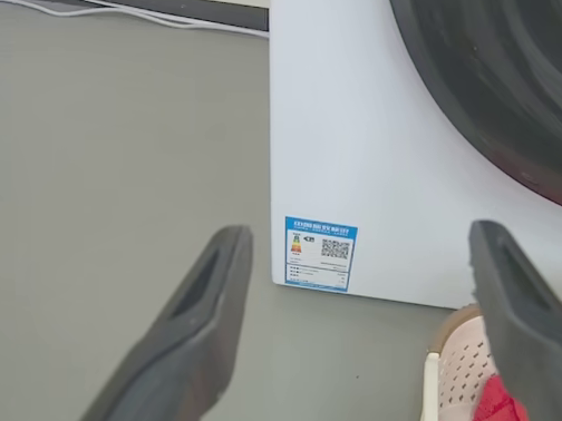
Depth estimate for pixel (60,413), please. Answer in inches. 19.6 in
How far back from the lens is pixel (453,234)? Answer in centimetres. 42.3 cm
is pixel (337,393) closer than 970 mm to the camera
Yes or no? Yes
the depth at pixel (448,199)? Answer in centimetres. 40.0 cm
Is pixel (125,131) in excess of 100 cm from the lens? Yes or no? No
